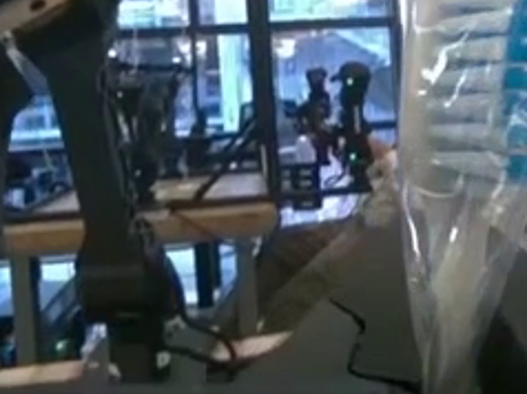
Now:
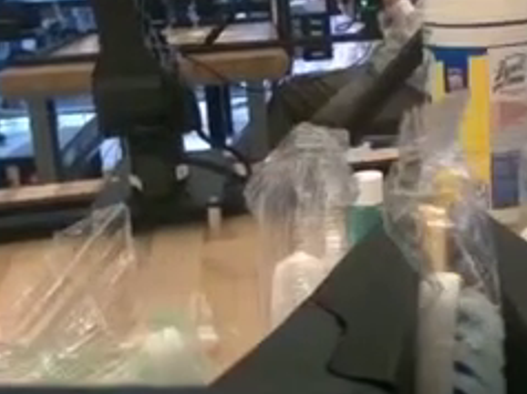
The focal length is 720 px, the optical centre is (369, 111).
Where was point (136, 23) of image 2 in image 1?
[121, 214]
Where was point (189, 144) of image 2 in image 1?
[170, 328]
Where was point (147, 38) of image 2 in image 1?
[131, 225]
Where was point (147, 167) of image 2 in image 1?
[126, 354]
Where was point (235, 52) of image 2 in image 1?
[224, 207]
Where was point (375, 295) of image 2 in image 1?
on the gripper
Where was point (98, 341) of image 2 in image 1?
out of view
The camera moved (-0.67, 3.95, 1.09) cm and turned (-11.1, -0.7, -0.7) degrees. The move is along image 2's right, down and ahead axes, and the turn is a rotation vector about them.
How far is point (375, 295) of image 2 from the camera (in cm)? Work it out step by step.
In image 1: it moves with the camera, so can't triangulate
Estimated depth: about 7.5 cm
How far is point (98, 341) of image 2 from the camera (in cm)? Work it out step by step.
In image 1: out of view, so can't triangulate
Estimated depth: about 47.5 cm
